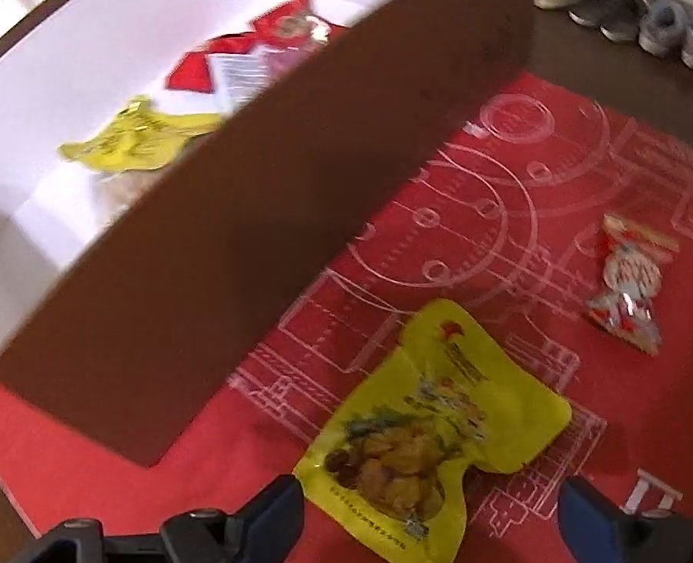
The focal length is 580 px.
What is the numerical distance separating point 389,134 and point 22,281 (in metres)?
0.25

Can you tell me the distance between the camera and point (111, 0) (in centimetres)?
35.3

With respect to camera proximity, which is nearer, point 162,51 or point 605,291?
point 605,291

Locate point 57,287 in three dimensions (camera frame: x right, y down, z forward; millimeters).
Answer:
(-94, 0, 170)

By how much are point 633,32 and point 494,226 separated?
1.48 metres

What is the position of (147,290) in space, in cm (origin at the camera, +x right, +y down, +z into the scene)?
(-7.4, 0.2, 20.4)

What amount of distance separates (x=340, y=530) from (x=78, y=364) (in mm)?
126

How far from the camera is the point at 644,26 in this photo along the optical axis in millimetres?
1341

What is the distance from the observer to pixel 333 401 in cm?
25.9

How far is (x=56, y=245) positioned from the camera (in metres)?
0.35

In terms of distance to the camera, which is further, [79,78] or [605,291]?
[79,78]

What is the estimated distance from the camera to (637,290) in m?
0.24

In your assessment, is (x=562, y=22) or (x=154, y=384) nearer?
(x=154, y=384)

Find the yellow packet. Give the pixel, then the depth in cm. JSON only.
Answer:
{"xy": [429, 426], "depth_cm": 22.9}

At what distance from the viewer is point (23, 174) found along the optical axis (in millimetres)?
372

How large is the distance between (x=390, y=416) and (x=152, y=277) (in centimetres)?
11.2

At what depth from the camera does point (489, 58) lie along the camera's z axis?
1.016 feet

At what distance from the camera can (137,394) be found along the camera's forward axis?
0.23 m
